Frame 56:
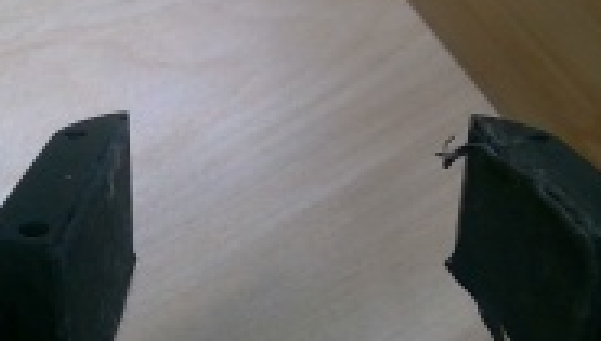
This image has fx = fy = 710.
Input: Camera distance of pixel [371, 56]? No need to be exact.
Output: 159mm
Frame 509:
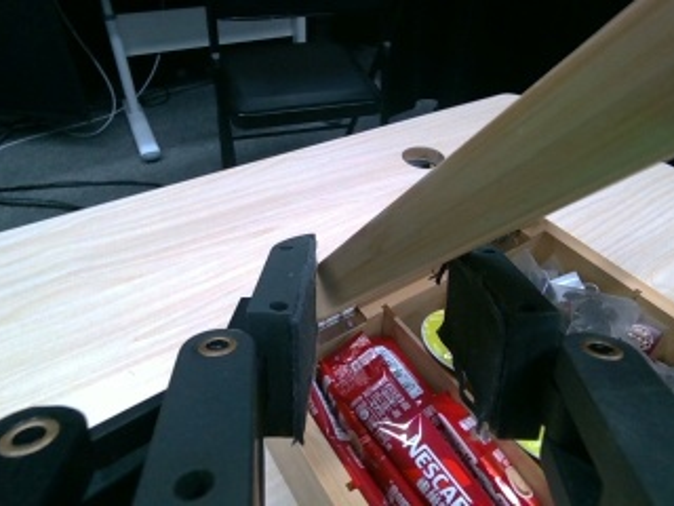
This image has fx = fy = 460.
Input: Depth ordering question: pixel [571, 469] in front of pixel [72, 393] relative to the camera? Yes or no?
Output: yes
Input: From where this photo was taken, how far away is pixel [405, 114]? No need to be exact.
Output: 1844mm
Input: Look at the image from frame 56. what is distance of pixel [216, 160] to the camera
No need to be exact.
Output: 142mm
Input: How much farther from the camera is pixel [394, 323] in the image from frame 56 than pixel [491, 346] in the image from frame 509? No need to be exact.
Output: 57mm
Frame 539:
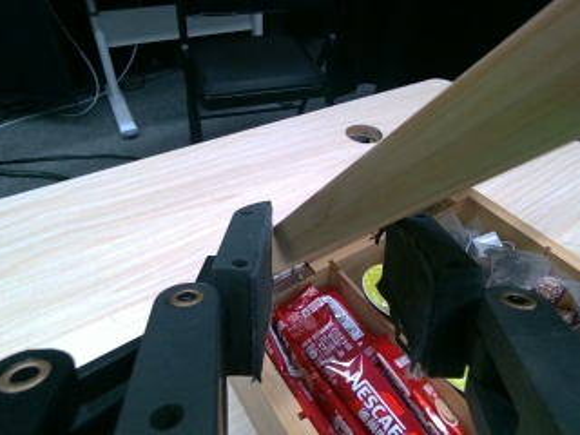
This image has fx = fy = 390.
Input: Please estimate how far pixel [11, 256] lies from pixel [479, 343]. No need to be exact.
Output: 391mm
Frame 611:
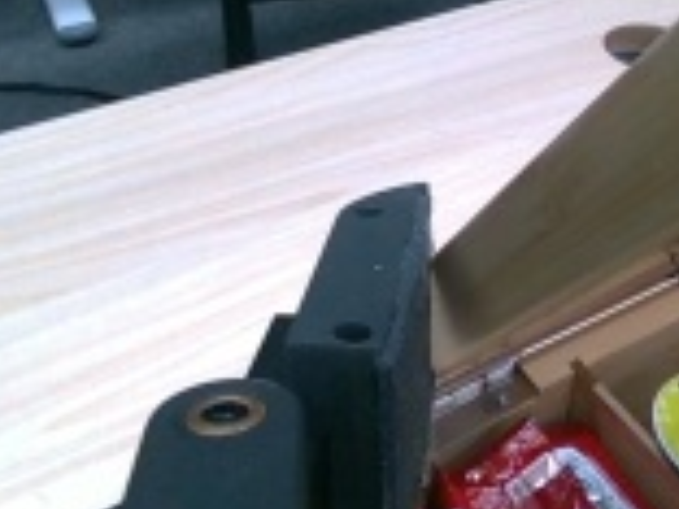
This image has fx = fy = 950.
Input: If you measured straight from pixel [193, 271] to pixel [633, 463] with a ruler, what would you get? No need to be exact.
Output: 212mm
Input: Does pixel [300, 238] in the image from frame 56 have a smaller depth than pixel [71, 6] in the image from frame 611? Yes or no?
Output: yes
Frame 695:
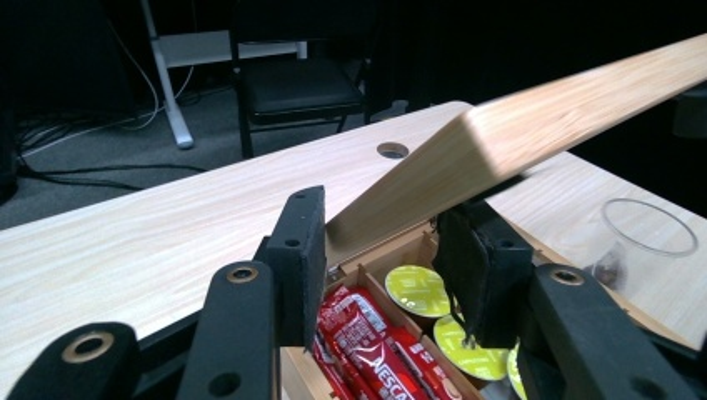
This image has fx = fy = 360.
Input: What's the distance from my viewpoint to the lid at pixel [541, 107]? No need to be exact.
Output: 60mm
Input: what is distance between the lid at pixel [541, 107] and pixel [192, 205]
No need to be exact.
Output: 437mm
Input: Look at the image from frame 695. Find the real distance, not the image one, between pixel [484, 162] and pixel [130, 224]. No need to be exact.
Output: 442mm
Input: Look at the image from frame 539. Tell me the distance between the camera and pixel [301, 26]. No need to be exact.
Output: 2137mm
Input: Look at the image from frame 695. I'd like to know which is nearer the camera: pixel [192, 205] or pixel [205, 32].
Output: pixel [192, 205]
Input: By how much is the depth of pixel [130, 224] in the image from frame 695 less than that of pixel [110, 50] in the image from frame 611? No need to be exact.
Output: 1324mm
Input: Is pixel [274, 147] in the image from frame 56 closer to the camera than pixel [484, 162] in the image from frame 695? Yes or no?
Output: no
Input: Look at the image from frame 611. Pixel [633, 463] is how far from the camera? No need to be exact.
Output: 229mm
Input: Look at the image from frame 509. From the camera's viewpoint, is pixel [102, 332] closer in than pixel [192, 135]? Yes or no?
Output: yes
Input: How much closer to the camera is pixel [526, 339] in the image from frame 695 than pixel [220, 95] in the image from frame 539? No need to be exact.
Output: 1035mm
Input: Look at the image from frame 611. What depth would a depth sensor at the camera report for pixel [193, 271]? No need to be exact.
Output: 390mm
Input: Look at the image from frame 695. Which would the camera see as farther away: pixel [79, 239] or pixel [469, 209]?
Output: pixel [79, 239]
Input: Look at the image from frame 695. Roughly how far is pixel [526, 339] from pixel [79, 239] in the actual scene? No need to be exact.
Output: 450mm
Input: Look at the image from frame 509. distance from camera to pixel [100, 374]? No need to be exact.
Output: 300mm
